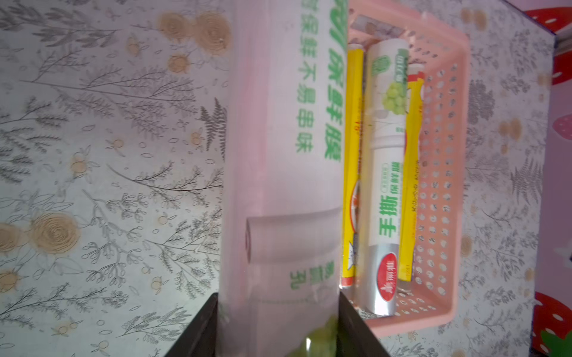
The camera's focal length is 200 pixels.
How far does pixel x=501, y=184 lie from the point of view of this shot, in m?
The depth is 0.390 meters.
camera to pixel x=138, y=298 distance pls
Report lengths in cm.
Close to 22.0 centimeters.
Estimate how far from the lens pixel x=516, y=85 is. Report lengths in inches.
Around 15.8 inches.
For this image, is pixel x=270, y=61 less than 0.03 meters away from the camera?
no
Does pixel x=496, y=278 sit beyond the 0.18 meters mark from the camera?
yes
